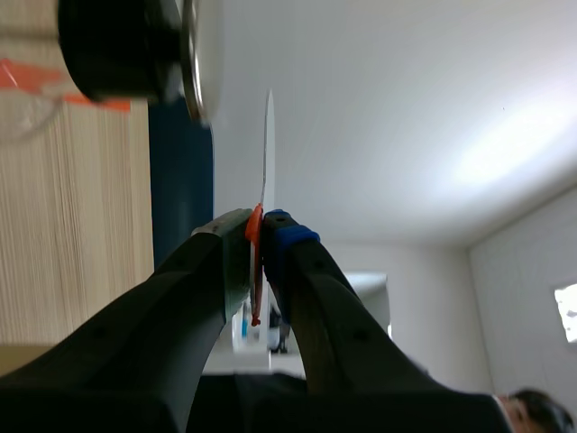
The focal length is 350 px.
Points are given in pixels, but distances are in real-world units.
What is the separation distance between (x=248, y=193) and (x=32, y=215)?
176.7 cm

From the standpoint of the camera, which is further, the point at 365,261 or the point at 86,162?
the point at 365,261

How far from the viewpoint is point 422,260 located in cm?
270.8

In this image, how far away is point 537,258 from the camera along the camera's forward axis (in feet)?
6.709

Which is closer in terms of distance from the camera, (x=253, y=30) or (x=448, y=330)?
(x=253, y=30)

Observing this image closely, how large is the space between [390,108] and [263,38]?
554mm

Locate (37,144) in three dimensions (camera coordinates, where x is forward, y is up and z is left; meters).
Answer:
(0.255, 0.051, 0.188)

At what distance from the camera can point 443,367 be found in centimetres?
242.7

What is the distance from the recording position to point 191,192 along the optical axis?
0.574 metres

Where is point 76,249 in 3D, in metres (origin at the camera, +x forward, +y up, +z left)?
(0.311, -0.031, 0.194)

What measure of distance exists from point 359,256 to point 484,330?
1023mm

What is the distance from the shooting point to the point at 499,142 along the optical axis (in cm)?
149.9

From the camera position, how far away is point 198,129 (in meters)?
0.551

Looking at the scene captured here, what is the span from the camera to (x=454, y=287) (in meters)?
2.636

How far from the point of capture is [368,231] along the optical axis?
248.7 centimetres

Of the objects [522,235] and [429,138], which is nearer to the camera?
[429,138]

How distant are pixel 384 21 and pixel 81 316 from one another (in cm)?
101.4

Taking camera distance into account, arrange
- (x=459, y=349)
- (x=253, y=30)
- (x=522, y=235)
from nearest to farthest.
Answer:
(x=253, y=30) < (x=522, y=235) < (x=459, y=349)

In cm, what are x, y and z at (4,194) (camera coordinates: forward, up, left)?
(22.5, 1.3, 18.7)

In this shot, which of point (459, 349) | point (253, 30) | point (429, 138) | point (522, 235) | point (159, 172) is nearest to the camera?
point (159, 172)

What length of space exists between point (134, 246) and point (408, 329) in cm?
244.5

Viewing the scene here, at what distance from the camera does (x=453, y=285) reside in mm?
2639

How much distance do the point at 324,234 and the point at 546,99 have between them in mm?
1578
